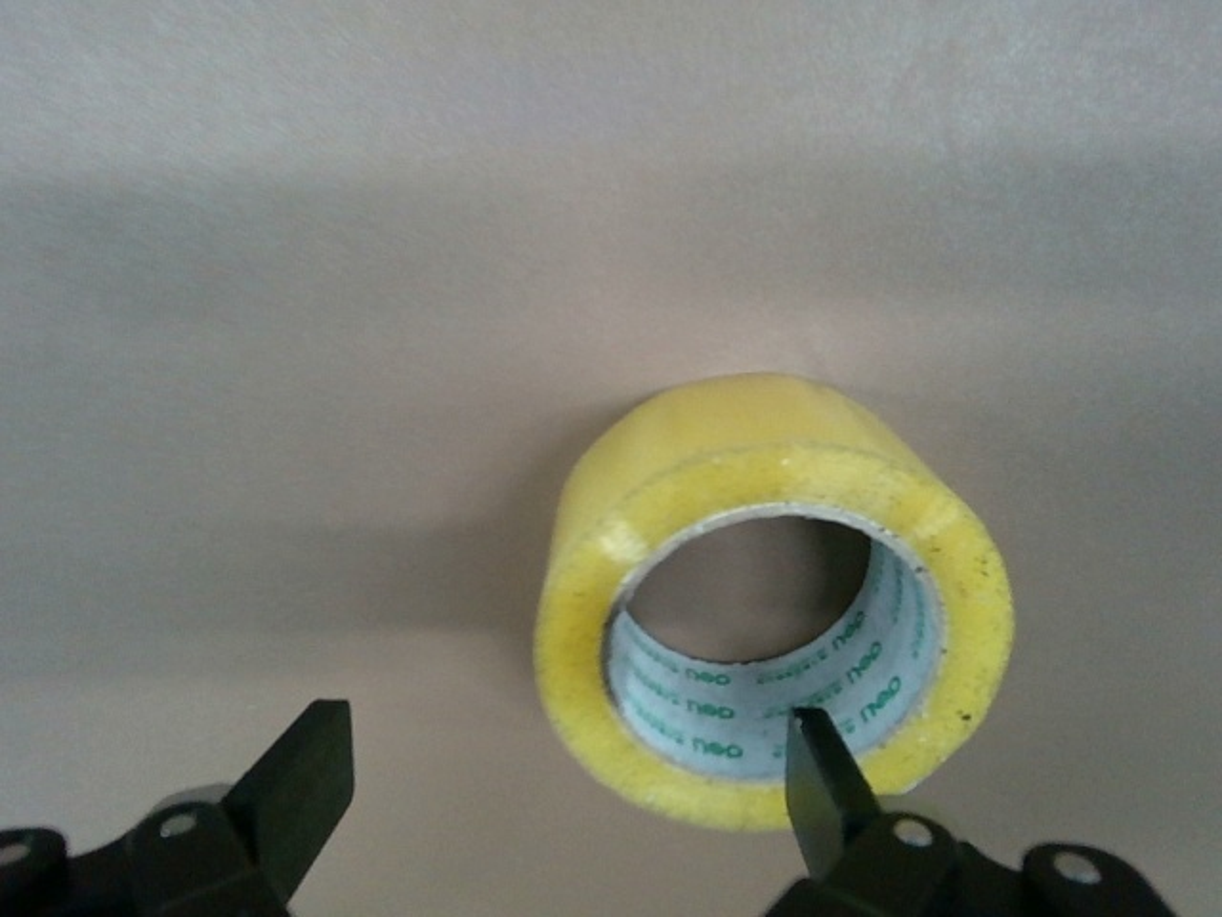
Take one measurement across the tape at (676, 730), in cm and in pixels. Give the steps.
Actual size ≈ 12.1 cm
Edges: (589, 449), (920, 780)
Size in the image = √((920 − 589)² + (780 − 449)²) = 468 px
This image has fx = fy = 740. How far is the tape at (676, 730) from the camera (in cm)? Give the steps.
Distance from the camera = focal length × actual size / size in the image = 740 × 12.1 / 468 = 19.1 cm
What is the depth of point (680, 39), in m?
0.163
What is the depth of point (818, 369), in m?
0.193
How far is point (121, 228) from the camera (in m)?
0.179
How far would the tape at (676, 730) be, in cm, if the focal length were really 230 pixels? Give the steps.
Distance from the camera = focal length × actual size / size in the image = 230 × 12.1 / 468 = 5.9 cm
